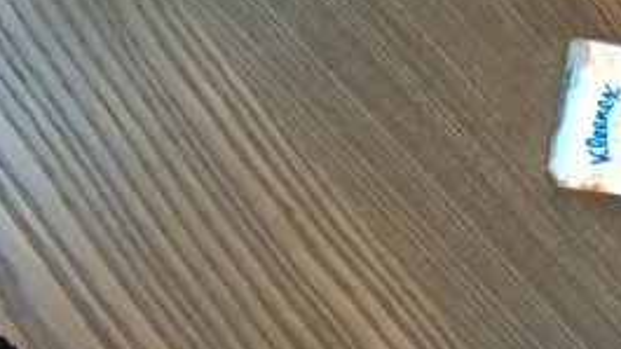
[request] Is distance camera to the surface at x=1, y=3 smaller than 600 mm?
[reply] yep
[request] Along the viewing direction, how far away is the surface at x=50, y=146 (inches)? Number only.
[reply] 11.4
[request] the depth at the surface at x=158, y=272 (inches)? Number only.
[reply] 11.6
